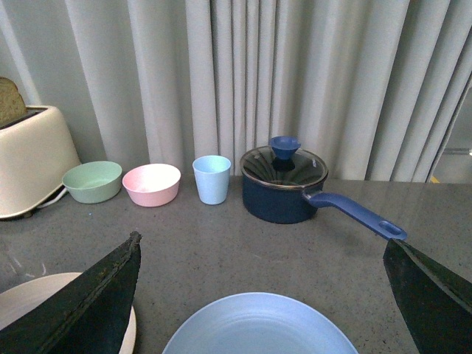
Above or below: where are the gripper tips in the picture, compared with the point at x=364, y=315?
above

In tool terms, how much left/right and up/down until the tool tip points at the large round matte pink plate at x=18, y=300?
287 millimeters left, 249 millimeters down

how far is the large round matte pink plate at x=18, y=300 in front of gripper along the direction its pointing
approx. 168 millimeters

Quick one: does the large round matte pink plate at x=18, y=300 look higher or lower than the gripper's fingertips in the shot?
lower

